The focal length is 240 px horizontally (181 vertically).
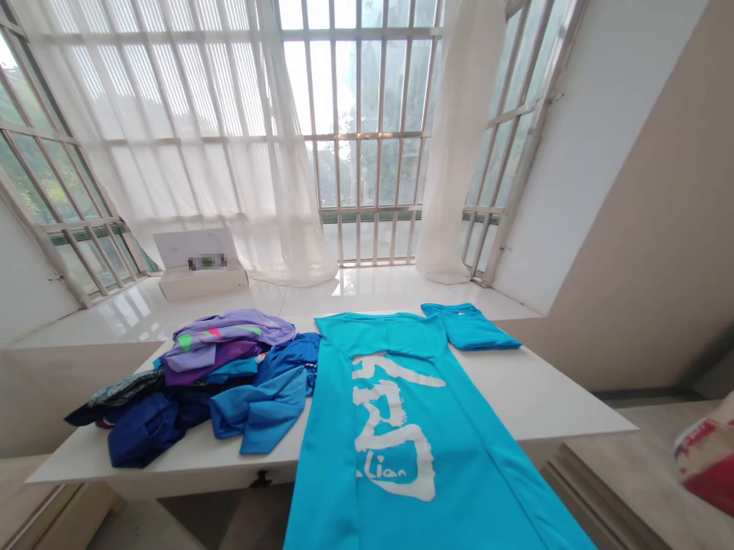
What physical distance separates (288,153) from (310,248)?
56.4cm

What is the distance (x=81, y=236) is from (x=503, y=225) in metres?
1.758

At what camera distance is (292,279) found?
1178 millimetres

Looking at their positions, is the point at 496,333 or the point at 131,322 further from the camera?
the point at 131,322

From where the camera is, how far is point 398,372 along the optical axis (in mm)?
515

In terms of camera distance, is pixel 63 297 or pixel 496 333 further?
pixel 63 297

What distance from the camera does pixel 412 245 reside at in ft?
4.577

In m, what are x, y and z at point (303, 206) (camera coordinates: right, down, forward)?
(-0.319, -0.444, 1.119)

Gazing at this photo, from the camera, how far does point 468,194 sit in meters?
1.139

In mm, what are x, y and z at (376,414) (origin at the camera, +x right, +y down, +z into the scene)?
(12, 317, 416)

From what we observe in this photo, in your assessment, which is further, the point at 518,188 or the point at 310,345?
the point at 518,188

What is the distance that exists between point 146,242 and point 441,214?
1.537 m

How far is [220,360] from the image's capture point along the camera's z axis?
0.408 meters

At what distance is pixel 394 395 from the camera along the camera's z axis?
458 millimetres

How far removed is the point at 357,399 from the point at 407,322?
1.011 ft

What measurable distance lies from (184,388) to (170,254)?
97.2 cm

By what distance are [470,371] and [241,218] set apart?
4.054ft

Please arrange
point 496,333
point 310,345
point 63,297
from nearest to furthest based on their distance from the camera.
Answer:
point 310,345 < point 496,333 < point 63,297

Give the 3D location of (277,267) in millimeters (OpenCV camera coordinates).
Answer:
(-477, -53, 1188)

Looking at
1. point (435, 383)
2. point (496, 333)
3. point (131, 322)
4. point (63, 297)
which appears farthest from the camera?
point (131, 322)

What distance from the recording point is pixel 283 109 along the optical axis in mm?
918

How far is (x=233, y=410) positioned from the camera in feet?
1.194

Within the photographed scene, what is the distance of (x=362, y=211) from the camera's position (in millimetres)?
1241
